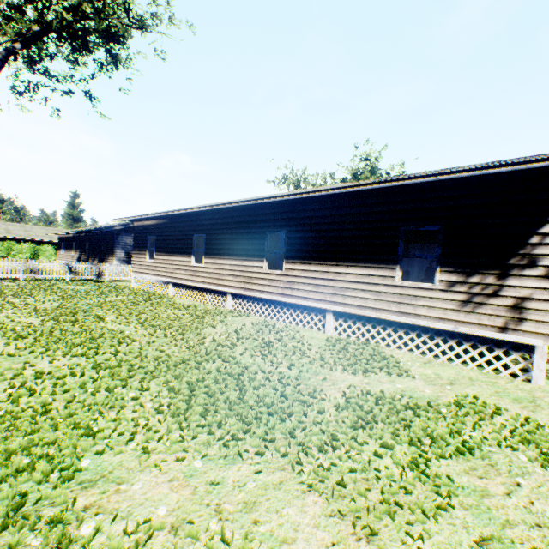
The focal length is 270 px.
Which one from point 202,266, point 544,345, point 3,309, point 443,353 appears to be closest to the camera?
point 544,345

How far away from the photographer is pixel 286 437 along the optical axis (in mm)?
3443

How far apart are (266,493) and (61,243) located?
4554 cm

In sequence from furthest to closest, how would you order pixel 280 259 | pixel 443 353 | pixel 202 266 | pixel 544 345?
pixel 280 259 → pixel 202 266 → pixel 443 353 → pixel 544 345

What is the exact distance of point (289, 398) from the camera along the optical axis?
4.46 metres

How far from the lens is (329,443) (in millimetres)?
3361

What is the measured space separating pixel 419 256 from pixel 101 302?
12.2 metres

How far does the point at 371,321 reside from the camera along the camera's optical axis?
8180mm

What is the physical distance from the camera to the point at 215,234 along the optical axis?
508 inches

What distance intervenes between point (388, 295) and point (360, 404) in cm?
427

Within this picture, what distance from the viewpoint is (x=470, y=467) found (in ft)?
10.2

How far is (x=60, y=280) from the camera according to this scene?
19250 millimetres

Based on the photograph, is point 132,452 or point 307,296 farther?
point 307,296

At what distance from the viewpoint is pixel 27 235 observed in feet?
128

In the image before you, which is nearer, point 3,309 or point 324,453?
point 324,453

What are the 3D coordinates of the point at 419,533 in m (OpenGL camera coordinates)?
(1.20, -2.15, -2.27)

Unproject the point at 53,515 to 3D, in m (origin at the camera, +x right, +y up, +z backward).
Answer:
(-1.72, -1.88, -2.14)

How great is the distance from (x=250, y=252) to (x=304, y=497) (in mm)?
9396

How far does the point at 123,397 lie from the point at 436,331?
7.12 m

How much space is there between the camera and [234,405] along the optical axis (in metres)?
4.15

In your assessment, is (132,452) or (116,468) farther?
(132,452)

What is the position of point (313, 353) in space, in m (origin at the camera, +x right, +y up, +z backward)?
(0.96, -1.96, -6.78)

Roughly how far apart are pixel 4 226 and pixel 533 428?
56.0m
